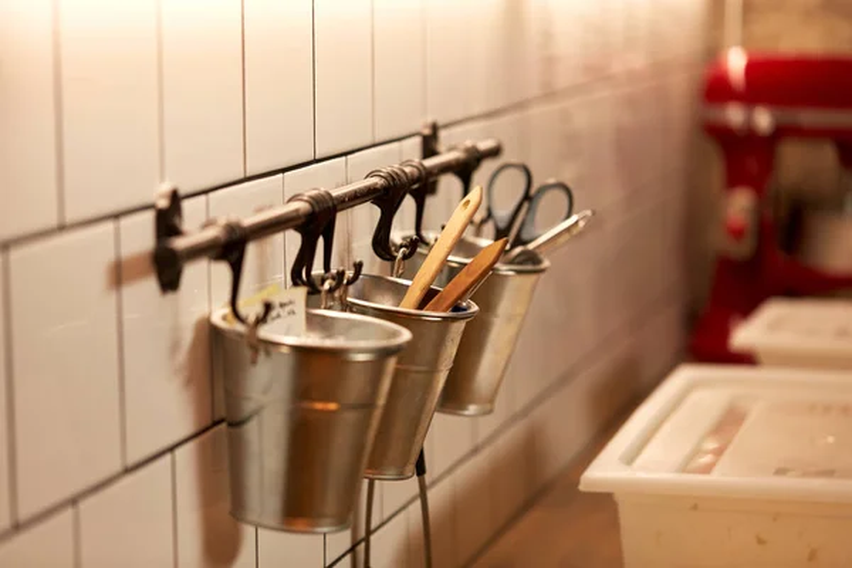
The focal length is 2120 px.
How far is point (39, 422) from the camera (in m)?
1.29
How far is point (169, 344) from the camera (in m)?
1.41
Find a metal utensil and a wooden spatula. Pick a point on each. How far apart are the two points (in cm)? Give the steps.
Metal utensil: pixel (548, 239), depth ~ 168.2 cm
Wooden spatula: pixel (442, 249), depth ~ 154.8 cm
Offset in the image plane ~ 8.6 cm
Depth offset = 168.2 - 154.8 = 13.4 cm
Distance = sqrt(offset in the image plane**2 + depth offset**2) = sqrt(8.6**2 + 13.4**2) = 15.9 cm
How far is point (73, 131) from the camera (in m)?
1.30
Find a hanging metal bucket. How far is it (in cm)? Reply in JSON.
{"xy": [304, 416], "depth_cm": 136.4}
